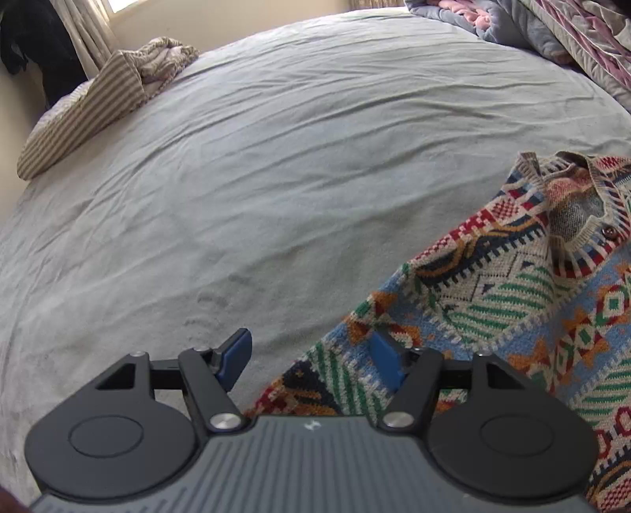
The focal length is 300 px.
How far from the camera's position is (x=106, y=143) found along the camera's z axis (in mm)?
476

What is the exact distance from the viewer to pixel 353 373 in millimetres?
135

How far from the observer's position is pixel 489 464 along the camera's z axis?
0.131ft

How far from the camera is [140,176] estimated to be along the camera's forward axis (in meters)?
0.33

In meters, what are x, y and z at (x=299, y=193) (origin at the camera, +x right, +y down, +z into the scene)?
(-0.010, -0.058, 0.235)

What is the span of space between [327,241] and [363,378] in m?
0.10

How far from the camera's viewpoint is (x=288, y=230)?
0.697ft

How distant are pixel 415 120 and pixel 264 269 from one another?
223 mm

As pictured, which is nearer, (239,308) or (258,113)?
(239,308)

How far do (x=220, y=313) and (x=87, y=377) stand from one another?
135mm

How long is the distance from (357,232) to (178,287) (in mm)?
137

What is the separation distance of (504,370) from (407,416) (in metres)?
0.04

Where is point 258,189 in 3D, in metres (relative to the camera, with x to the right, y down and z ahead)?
(-0.046, -0.067, 0.249)

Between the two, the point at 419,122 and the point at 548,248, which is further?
the point at 419,122

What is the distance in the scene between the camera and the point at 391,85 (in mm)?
330

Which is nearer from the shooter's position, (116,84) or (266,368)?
(266,368)

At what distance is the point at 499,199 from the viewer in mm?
170

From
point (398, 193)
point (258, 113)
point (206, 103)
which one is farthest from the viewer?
point (206, 103)

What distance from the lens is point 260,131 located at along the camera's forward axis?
12.37 inches

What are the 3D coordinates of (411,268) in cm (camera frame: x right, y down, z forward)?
(5.6, 0.2, 15.7)

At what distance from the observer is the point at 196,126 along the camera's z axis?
37.4 centimetres

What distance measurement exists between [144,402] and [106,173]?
18.64 inches

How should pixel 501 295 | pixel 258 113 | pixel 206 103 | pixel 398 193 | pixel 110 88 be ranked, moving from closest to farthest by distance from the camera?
pixel 501 295 < pixel 398 193 < pixel 258 113 < pixel 206 103 < pixel 110 88
